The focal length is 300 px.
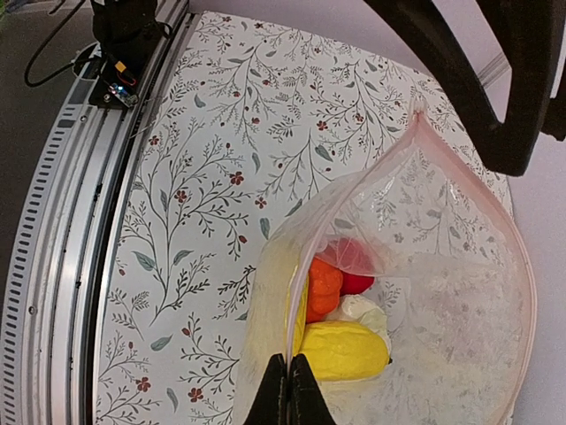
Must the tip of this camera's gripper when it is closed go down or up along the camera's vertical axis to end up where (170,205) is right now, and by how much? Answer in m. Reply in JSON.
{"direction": "up", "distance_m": 0.058}

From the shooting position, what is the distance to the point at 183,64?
43.5cm

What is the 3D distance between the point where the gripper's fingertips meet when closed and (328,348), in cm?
16.4

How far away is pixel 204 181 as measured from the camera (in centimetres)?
38.3

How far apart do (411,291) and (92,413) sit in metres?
0.465

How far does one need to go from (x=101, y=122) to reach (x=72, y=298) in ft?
0.810

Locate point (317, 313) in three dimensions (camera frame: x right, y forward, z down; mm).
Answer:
(31, 267, 96)

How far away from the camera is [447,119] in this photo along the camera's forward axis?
0.551m

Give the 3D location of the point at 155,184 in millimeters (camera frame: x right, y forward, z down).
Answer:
(-167, 364, -33)

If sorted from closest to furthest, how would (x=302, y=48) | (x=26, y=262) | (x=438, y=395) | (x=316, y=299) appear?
(x=316, y=299) < (x=26, y=262) < (x=438, y=395) < (x=302, y=48)

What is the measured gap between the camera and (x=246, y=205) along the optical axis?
0.386 metres

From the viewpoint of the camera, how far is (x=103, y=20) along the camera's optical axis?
0.946 ft

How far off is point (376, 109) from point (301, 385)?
1.675ft

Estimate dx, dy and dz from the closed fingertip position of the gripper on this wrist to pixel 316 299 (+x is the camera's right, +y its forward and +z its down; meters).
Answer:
(0.027, 0.170, 0.028)

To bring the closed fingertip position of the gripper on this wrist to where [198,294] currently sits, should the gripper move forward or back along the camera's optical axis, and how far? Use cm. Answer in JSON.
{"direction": "forward", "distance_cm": 24.3}

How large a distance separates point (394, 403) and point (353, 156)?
0.375m

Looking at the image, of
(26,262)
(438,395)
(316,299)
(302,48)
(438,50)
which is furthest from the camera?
(302,48)

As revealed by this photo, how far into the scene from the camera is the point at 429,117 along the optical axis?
0.534m

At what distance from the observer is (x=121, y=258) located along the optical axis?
0.325 metres

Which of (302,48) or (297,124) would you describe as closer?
(297,124)

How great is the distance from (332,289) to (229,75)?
1.195ft

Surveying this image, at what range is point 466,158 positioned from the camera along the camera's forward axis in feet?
1.730

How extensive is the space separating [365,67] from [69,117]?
533 mm

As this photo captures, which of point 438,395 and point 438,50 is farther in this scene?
point 438,395

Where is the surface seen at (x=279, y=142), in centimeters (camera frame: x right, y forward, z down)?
(-0.7, 42.8, -9.7)

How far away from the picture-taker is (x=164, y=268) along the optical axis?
0.336 metres

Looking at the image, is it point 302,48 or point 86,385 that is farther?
point 302,48
